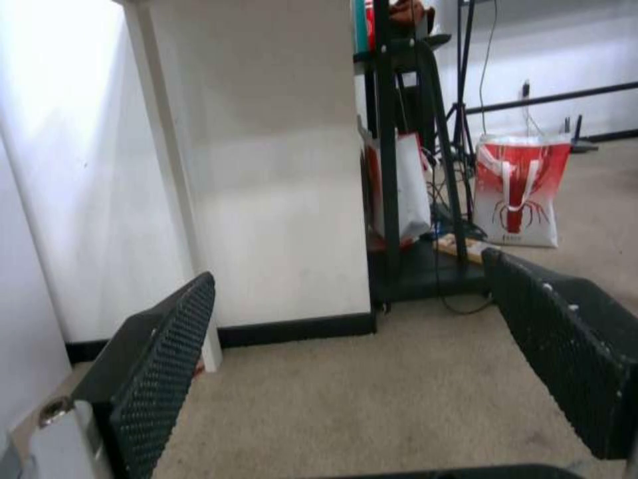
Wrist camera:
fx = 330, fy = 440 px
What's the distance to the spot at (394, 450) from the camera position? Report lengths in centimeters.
61.2 centimeters

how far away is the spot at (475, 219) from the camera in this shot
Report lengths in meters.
1.329 meters

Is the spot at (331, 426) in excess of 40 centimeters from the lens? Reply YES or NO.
YES

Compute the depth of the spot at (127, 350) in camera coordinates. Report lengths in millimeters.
81 millimeters

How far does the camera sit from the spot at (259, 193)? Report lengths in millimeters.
849 millimeters

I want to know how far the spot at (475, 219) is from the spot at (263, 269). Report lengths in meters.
0.911 meters

